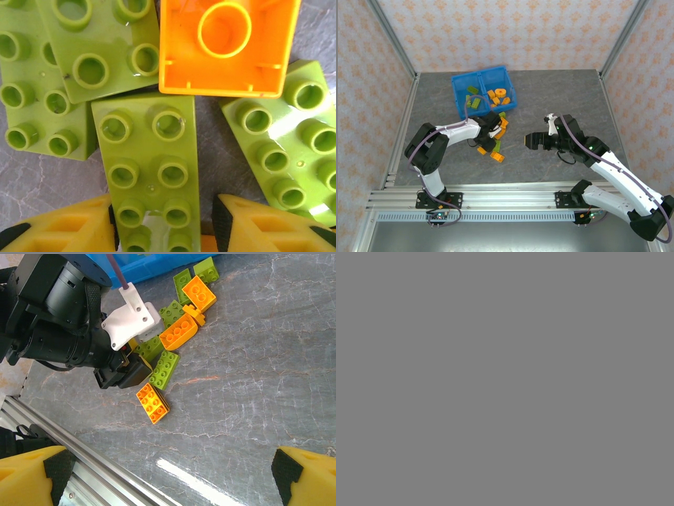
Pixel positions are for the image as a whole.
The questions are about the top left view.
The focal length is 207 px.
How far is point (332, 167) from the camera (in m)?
0.069
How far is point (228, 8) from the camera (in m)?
0.049
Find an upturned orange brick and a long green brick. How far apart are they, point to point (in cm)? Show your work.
Upturned orange brick: at (226, 47), depth ≈ 5.7 cm
Long green brick: at (150, 168), depth ≈ 6.6 cm
Offset across the image ≈ 4.1 cm
Depth offset = 6.6 - 5.7 = 0.9 cm
Straight-line distance = √(offset across the image² + depth offset²) = √(4.1² + 0.9²) = 4.2 cm
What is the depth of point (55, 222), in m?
0.066
